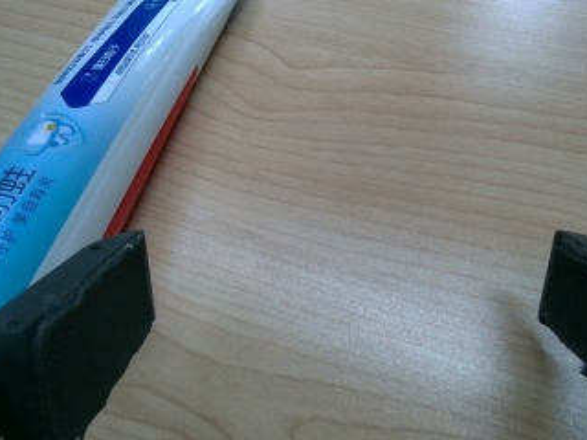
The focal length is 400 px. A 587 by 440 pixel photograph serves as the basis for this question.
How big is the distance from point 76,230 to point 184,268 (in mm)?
32

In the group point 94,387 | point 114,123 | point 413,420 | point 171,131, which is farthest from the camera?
point 171,131

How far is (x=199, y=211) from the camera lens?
0.439 ft

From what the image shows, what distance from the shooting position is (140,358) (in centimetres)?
11.2

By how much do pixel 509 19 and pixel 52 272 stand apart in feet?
0.600

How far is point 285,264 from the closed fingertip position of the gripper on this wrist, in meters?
0.019

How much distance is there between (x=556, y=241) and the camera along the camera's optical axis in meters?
0.079

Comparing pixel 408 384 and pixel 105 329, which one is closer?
pixel 105 329

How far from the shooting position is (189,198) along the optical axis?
137 mm

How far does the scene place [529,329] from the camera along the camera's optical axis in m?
0.101

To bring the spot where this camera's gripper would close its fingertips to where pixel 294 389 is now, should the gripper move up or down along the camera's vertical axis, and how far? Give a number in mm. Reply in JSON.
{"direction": "down", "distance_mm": 37}

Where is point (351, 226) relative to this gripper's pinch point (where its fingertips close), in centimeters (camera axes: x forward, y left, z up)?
(1.2, -0.5, 0.4)

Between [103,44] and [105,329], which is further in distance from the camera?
[103,44]

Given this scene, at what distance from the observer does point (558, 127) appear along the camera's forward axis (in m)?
0.130

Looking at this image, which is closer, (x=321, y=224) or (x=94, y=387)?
(x=94, y=387)

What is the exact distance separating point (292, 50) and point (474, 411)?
14.6cm

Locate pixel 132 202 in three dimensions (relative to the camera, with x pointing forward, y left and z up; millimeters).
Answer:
(129, 51, 6)

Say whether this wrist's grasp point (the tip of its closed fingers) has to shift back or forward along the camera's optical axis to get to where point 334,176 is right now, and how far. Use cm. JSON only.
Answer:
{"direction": "forward", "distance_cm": 2.1}

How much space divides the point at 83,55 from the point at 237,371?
115 mm

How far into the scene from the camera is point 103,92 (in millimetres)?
124

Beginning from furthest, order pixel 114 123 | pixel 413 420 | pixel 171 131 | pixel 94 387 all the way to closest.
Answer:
1. pixel 171 131
2. pixel 114 123
3. pixel 413 420
4. pixel 94 387

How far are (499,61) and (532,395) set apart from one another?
0.119 m

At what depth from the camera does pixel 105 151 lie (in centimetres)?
11.7

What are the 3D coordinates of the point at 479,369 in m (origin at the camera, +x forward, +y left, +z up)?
(0.098, -0.047, -0.038)

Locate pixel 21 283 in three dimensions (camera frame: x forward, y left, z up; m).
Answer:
(0.094, 0.063, -0.015)

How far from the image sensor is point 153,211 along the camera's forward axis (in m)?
0.137

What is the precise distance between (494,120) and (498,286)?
0.202 feet
